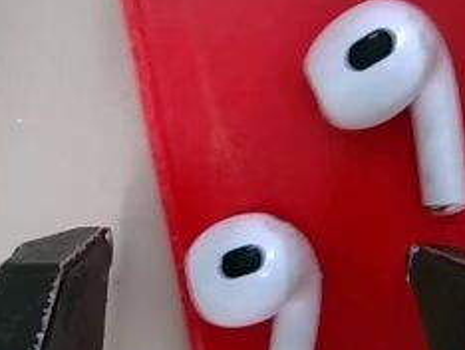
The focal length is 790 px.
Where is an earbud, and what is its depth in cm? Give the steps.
Location: (376, 64)
Endpoints: (328, 24), (464, 143)
Span in pixels = sqrt((464 - 328)^2 + (143 - 24)^2) = 181 px
Real span ≈ 2.4 cm
Distance from the camera = focal length * real span / span in pixels = 790 * 2.4 / 181 = 10.5 cm
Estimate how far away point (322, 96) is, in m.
0.10
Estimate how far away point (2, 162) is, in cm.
11.5
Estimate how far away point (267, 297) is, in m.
0.10
